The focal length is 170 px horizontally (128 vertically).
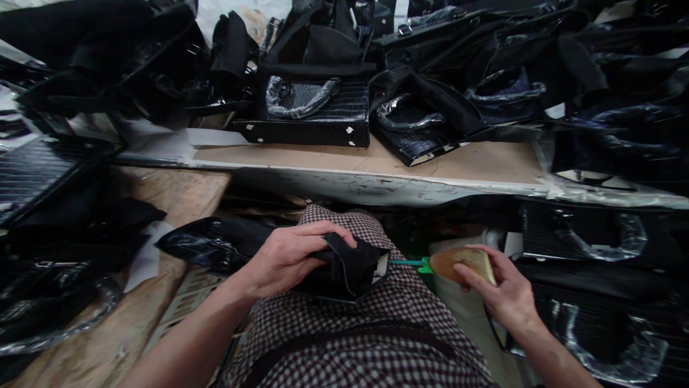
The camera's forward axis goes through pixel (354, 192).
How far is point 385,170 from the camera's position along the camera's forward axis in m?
0.33

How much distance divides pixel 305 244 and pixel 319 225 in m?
0.03

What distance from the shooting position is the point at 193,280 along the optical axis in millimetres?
354

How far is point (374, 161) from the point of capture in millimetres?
342

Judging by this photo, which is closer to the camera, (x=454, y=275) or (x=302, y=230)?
(x=302, y=230)

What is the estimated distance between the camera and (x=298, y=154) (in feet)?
1.19

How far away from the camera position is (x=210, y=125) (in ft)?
1.32

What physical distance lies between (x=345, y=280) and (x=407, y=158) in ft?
0.86

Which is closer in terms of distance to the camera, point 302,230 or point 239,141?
point 302,230

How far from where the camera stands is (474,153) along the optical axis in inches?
13.25

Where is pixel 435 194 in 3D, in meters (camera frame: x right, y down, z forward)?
(0.182, 0.007, 0.379)

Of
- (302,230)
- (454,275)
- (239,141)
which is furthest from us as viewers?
(239,141)

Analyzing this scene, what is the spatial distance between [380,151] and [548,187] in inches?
12.48

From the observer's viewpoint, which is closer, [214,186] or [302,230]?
[302,230]

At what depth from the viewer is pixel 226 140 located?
0.36 meters

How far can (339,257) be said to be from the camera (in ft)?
0.55

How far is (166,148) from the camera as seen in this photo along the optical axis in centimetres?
38.4

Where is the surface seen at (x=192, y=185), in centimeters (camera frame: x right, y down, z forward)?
(-35.3, -1.9, 36.5)

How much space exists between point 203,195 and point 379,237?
407mm

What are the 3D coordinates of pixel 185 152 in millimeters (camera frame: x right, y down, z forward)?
(-374, -117, 372)

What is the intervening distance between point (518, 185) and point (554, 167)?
0.240 feet

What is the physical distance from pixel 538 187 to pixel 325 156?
16.06 inches

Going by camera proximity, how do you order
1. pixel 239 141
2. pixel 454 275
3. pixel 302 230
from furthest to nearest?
pixel 239 141
pixel 454 275
pixel 302 230
